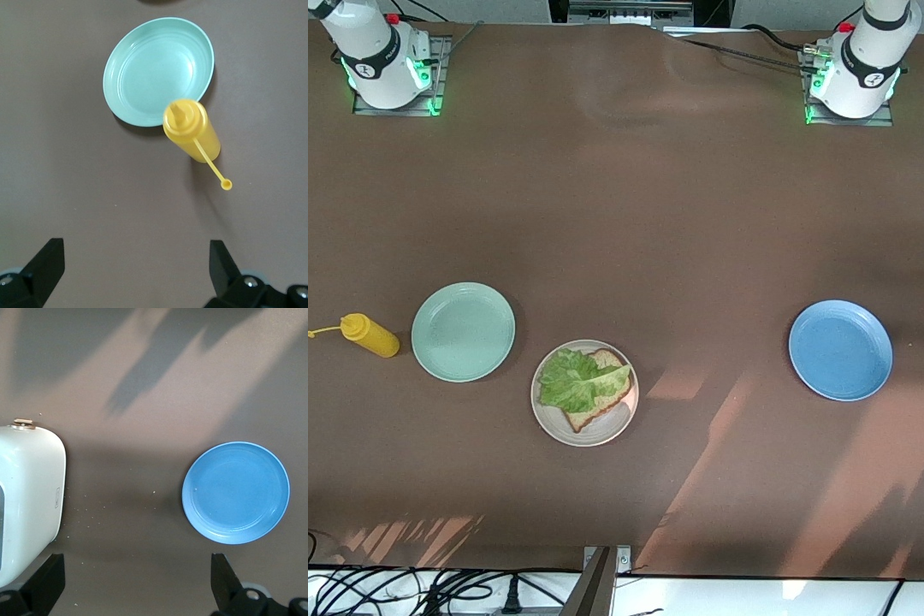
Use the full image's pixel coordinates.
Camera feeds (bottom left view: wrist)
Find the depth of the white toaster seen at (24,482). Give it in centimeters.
32.8 cm
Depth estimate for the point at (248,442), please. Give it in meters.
0.447 m
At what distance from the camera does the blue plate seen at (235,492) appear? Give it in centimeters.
47.9 cm
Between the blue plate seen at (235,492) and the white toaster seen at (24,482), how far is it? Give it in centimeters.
36.3 cm
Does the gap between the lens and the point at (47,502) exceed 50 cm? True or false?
false
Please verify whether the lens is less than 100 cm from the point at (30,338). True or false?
true
